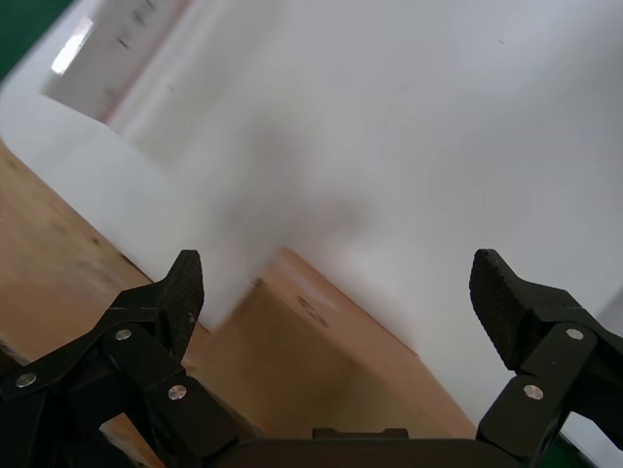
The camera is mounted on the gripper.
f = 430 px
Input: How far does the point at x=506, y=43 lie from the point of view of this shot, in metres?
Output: 0.392 metres
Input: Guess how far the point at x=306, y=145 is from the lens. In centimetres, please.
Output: 39.4 centimetres
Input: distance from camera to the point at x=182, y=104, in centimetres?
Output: 39.4 centimetres
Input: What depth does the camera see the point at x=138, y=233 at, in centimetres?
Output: 40.0 centimetres
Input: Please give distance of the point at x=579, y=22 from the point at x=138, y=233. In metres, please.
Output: 0.455 metres
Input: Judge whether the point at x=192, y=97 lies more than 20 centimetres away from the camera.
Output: Yes
